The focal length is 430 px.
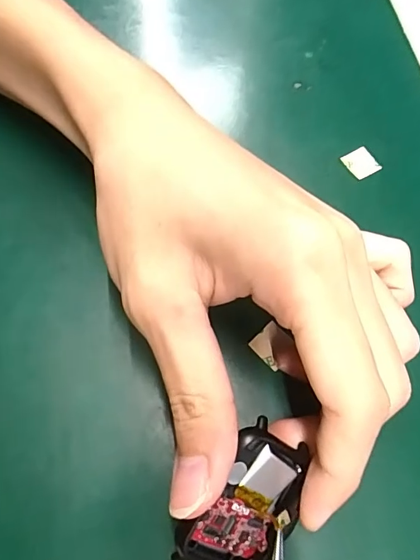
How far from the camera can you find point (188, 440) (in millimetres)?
126

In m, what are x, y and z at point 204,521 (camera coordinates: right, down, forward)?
(-0.002, 0.073, 0.130)

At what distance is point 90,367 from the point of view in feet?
0.554

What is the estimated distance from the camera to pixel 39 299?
181 millimetres

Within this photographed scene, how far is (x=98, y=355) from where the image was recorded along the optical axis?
0.170 meters

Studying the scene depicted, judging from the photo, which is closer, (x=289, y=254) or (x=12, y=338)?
(x=289, y=254)

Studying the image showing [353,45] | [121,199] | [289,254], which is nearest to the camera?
[289,254]

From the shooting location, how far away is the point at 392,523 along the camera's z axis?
0.154 meters

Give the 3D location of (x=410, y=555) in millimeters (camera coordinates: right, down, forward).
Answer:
(69, 95, 149)

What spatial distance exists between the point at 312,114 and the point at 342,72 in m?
0.042

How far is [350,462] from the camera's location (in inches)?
4.96

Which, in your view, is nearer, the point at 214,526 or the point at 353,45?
the point at 214,526

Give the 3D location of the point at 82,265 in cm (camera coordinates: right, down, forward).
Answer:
(-5.5, -0.6, 18.7)

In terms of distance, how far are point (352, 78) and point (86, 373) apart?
0.706 feet

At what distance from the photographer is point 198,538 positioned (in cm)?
13.0

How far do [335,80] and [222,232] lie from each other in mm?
171

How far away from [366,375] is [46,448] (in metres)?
0.115

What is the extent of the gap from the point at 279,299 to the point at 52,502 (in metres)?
0.107

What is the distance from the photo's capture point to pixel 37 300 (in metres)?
0.180

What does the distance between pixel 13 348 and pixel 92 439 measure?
0.161ft

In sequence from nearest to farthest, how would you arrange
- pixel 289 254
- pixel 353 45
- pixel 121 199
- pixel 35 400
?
pixel 289 254, pixel 121 199, pixel 35 400, pixel 353 45

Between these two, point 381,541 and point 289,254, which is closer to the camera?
point 289,254

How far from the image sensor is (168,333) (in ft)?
0.432
